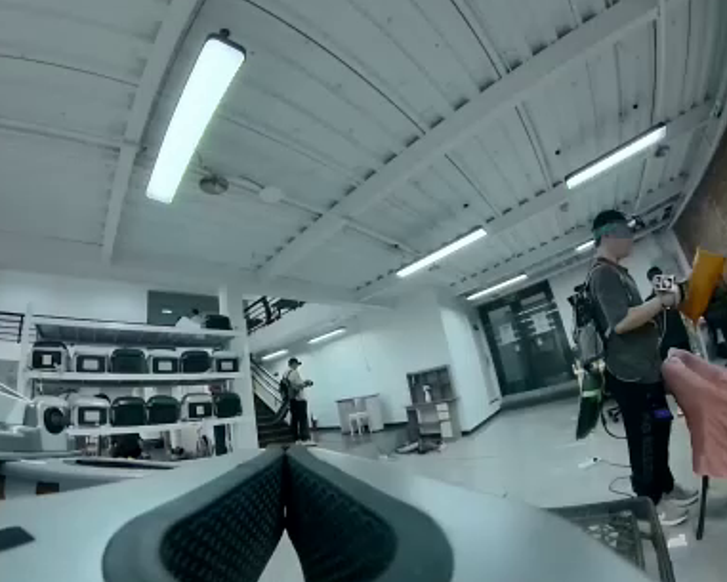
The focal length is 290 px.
Input: Can you tell how much farther the camera is from point [521, 292] than from point [237, 69]? Give it in metres.
Output: 5.03m
Input: how about point [418, 266], is it farther than 2m from the camera
Output: yes
Input: How much farther away does point [428, 100] sit than point [191, 83]? Give it in metres.
Output: 0.99m
Input: For the log: distance between point [191, 83] and point [428, 100]? Give it in metres.
Output: 1.70m
Input: Could you work out the distance between point [363, 268] and point [237, 69]? Give it in metres.
Output: 3.58m
